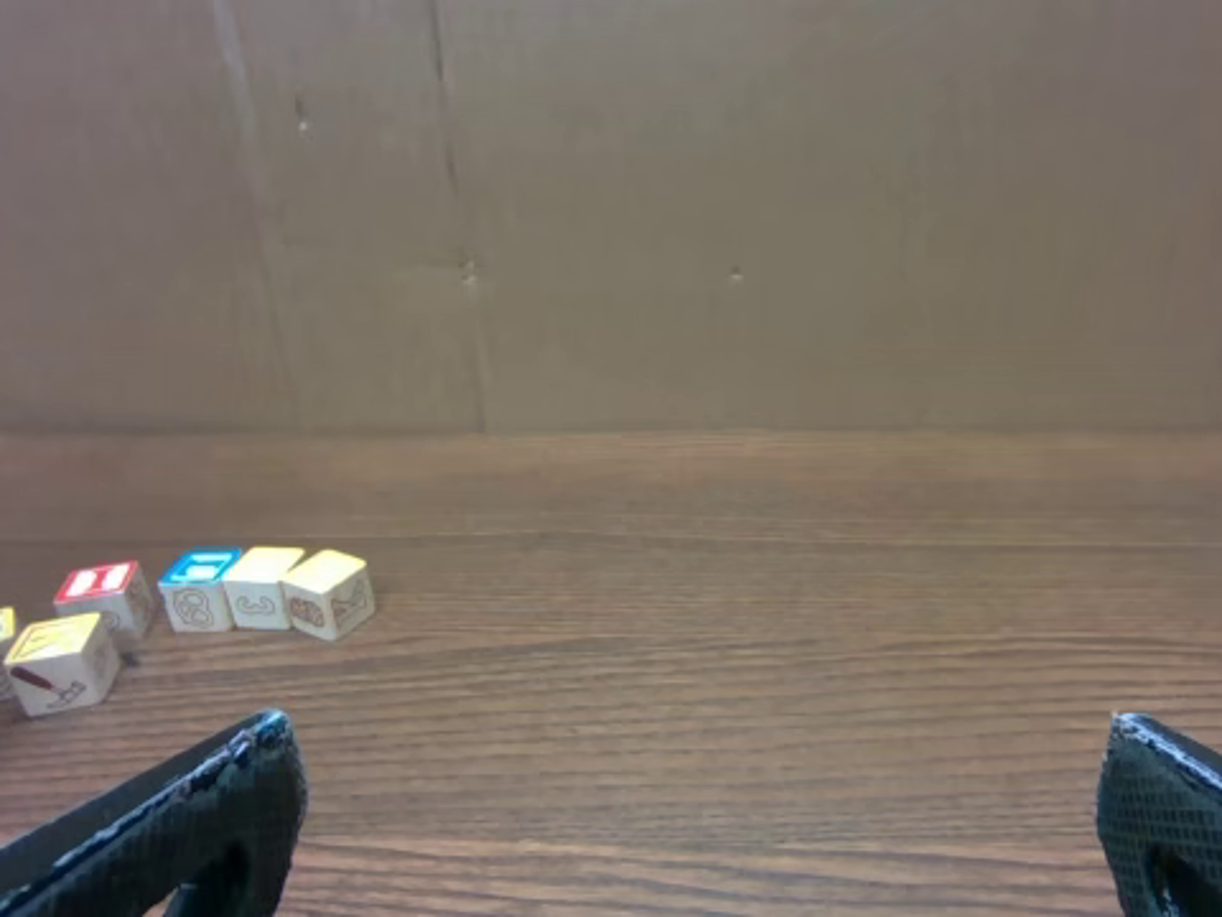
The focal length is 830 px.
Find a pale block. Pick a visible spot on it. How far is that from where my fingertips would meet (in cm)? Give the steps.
Where the fingertips would meet: at (693, 758), depth ≈ 9.5 cm
Pale block: at (67, 658), depth ≈ 35.6 cm
Forward = object depth - fingertip depth = 35.6 - 9.5 = 26.1 cm
Right of the fingertips ≈ -27.3 cm
Down from the fingertips ≈ 5.4 cm
Straight-line distance = sqrt(forward^2 + right^2 + down^2) = sqrt(26.1^2 + (-27.3)^2 + 5.4^2) = 38.2 cm
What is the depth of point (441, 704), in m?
0.36
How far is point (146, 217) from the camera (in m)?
0.58
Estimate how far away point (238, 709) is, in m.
0.36
